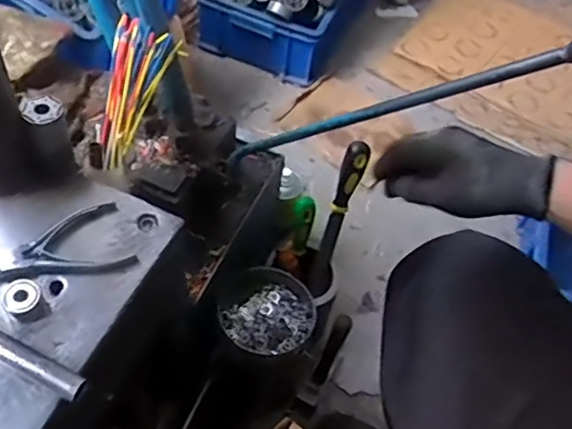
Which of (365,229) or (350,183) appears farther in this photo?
(365,229)

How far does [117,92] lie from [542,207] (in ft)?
1.428

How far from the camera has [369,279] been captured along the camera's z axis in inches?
43.63

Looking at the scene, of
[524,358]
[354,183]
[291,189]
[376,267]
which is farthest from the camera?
[376,267]

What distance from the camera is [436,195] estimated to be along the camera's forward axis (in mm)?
593

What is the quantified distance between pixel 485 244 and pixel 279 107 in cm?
86.1

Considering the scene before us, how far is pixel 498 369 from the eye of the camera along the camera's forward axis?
0.526 m

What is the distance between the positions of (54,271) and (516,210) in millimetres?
417

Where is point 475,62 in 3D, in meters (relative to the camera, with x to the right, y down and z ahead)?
(0.455, -0.367, 1.551)

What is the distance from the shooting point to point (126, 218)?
589mm

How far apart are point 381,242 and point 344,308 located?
0.589 ft

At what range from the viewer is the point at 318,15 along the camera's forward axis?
4.266 feet

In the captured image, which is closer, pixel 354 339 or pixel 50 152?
pixel 50 152

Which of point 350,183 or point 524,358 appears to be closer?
point 524,358

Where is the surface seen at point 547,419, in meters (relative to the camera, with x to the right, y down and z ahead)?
(0.202, 0.159, 0.500)

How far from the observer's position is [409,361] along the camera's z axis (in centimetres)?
56.3

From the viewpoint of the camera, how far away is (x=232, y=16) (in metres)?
1.334

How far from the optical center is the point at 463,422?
1.752ft

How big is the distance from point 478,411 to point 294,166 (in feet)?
2.704

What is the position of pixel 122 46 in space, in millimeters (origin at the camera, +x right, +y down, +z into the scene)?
(-170, -176, 649)

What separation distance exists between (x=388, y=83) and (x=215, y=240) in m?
0.775

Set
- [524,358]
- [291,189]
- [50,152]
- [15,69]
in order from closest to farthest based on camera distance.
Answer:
[524,358] → [50,152] → [15,69] → [291,189]

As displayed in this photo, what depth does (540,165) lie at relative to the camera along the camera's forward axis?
564 millimetres
